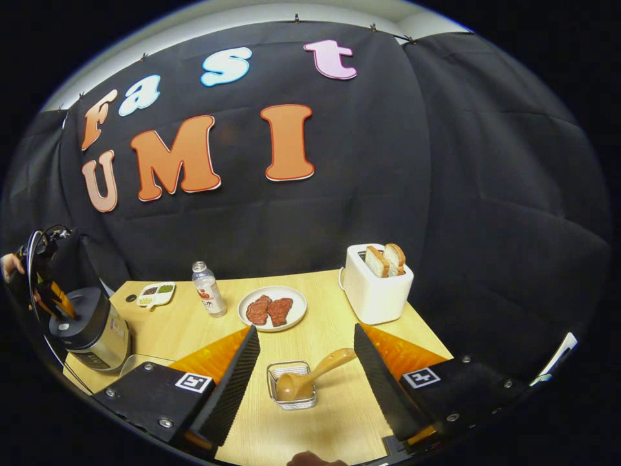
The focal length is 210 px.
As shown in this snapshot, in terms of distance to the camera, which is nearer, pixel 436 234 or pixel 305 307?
pixel 305 307

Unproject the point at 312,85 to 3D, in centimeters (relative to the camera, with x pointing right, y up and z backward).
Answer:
(1.5, 56.6, -53.1)

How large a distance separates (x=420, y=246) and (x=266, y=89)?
0.918 metres

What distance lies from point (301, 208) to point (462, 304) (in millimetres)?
717

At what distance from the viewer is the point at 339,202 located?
2.335ft

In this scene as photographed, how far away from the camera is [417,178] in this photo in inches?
27.82

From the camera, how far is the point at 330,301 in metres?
0.582

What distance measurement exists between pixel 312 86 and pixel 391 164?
16.57 inches

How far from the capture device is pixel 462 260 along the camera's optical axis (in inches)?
22.46

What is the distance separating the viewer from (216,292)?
0.504 meters

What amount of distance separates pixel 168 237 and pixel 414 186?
0.986 metres

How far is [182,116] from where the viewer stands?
49.2cm

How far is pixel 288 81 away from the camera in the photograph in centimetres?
51.1

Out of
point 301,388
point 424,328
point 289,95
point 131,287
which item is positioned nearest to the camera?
point 301,388

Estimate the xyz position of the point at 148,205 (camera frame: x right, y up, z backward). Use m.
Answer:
(-0.608, 0.122, -0.596)

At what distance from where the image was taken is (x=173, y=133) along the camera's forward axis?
0.510 metres

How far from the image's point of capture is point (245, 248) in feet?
2.390

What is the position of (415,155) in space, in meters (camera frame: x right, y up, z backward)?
(0.406, 0.337, -0.669)

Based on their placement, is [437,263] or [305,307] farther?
[437,263]

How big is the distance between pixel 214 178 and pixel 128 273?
0.712 metres

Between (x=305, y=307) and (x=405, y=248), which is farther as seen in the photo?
(x=405, y=248)

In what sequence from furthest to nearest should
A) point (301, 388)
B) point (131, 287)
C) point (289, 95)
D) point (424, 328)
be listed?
point (131, 287) → point (289, 95) → point (424, 328) → point (301, 388)

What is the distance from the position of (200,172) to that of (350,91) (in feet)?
1.983
